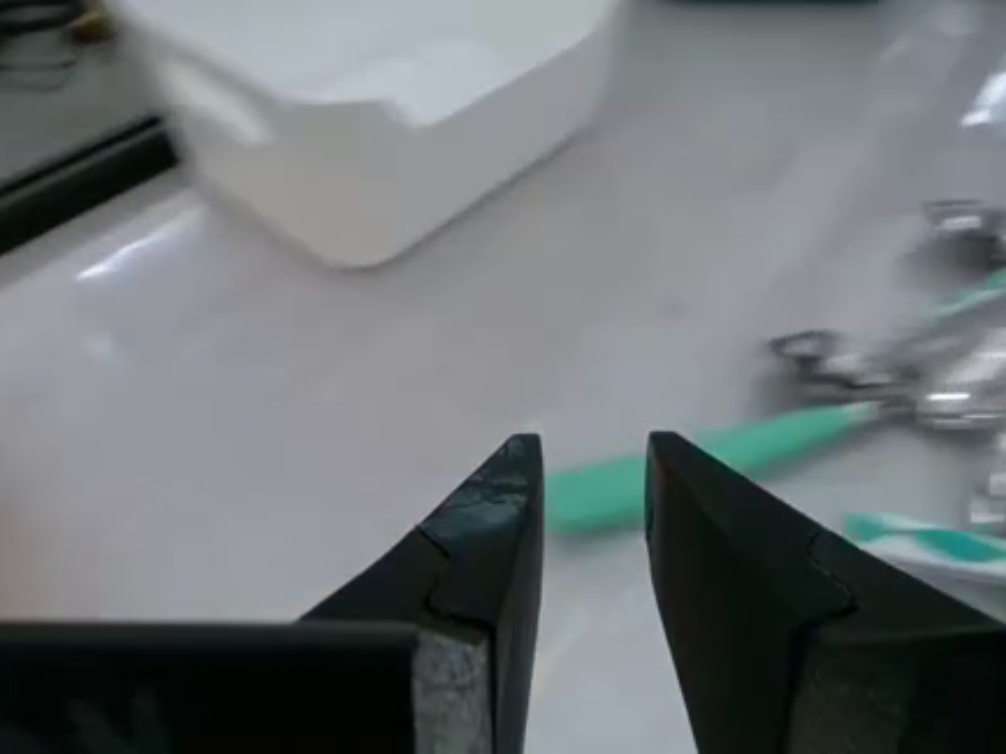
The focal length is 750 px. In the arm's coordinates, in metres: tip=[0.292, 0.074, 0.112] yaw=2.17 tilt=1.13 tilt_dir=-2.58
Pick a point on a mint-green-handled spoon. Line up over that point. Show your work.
Mint-green-handled spoon: at (592, 490)
Where the gripper would land: (513, 740)
Offset right in the image ≈ 0.023 m
Offset up in the image ≈ 0.067 m
Image right, in the arm's axes = (cos(yaw), sin(yaw)) = (cos(2.17), sin(2.17)) = (-0.564, 0.826)
Image up, in the arm's axes = (-sin(yaw), cos(yaw)) = (-0.826, -0.564)
Move = offset right × image right + offset up × image up = 0.023 × (-0.564, 0.826) + 0.067 × (-0.826, -0.564) = (-0.068, -0.019) m
New position = tip + move = (0.292, 0.074) + (-0.068, -0.019) = (0.224, 0.055) m
Length of the move = √((-0.068)² + (-0.019)²) = 0.071 m
Already lined up (within 0.02 m)? 0.071 ≥ 0.02, so no
